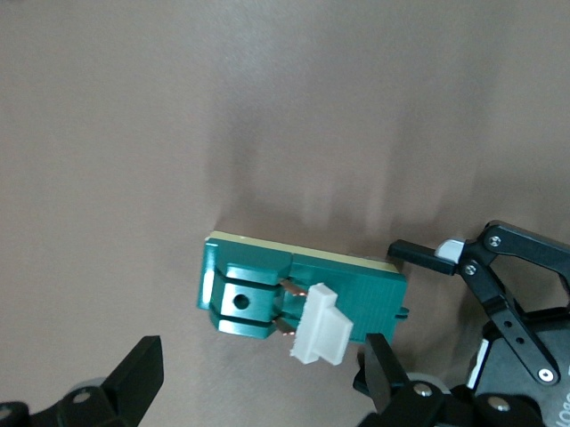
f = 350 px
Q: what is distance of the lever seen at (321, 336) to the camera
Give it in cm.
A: ~16.2 centimetres
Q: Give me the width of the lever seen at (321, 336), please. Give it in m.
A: ~0.025 metres
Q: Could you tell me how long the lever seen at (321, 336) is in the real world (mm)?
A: ~36 millimetres
